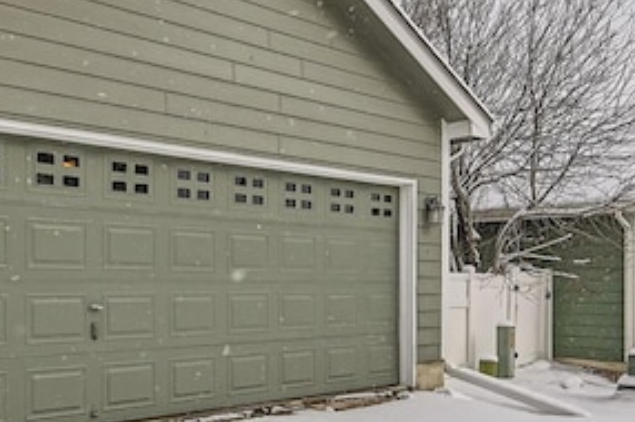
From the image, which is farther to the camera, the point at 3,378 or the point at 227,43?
the point at 227,43

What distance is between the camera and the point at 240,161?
6396 mm

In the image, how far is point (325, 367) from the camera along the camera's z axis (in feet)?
23.2

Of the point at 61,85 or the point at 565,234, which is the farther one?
the point at 565,234

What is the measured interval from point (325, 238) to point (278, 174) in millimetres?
854

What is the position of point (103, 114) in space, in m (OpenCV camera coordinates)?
(-1.64, -0.73, 5.46)

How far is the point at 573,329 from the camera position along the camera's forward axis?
12263mm

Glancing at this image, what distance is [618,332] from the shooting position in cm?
1175

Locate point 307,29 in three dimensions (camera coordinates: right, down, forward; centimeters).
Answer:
(-12, -171, 716)

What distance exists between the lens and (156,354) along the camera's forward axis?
5686 millimetres

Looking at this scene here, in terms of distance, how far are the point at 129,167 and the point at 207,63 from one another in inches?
47.0

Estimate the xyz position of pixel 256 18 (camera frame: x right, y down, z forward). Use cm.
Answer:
(-57, -172, 671)

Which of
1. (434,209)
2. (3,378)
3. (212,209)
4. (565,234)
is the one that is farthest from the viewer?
(565,234)

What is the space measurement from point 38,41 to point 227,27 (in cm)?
181

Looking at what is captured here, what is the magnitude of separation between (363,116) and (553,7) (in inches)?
246

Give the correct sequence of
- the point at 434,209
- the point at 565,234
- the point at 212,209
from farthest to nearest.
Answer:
the point at 565,234
the point at 434,209
the point at 212,209

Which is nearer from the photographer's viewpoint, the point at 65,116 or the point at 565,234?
the point at 65,116

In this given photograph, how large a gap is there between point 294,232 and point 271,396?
1558 mm

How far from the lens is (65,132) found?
5.20 m

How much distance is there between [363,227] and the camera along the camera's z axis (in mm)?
7591

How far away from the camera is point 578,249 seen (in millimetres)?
12330

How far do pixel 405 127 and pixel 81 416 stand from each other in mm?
4605

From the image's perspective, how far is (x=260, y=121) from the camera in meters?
6.62
